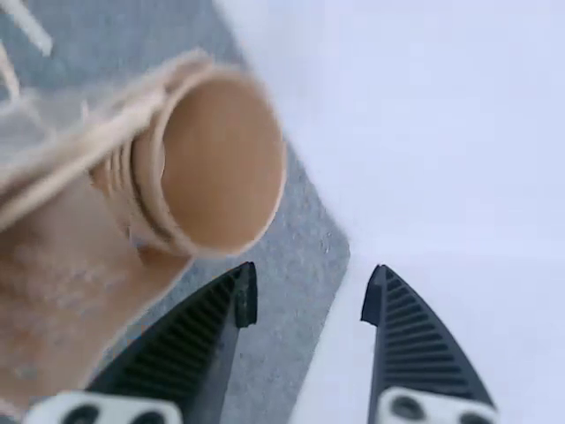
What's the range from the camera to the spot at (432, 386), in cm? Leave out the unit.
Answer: 8.2
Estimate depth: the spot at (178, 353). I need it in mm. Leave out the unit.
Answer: 92
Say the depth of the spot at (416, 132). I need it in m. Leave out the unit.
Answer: 0.423
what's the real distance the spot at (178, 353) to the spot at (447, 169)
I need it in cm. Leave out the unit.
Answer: 41.7
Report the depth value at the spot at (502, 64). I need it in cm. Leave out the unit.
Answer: 34.5
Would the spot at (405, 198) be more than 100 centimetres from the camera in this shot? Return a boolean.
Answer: false
